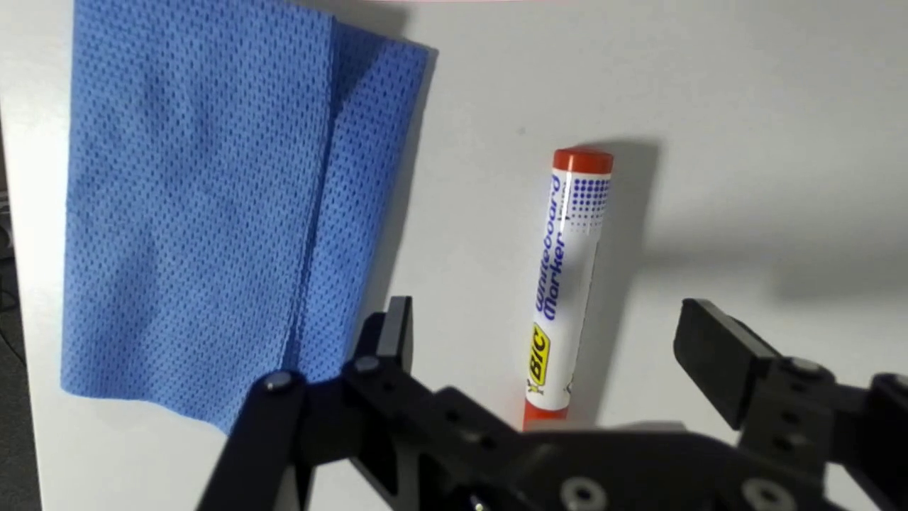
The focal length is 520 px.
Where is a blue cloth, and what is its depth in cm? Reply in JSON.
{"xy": [244, 98], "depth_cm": 19.3}
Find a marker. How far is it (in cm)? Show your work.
Location: (582, 167)
Edges: (537, 285), (588, 294)
Span in pixels = √((588 - 537)² + (294 - 285)²) = 52 px
Real span ≈ 1.8 cm
Depth = focal length · real span / span in pixels = 520 · 1.8 / 52 = 18.0 cm
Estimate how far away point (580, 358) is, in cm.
21.3
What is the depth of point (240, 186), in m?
0.208
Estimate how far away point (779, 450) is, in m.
0.084
